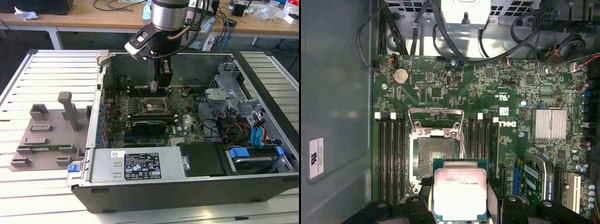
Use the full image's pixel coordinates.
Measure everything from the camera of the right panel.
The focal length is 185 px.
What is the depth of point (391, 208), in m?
0.100
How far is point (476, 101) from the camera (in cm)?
26.4
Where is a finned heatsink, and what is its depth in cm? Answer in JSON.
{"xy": [549, 124], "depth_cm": 25.8}
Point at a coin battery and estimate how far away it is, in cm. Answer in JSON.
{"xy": [400, 75], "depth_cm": 25.3}
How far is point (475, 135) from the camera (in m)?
0.262
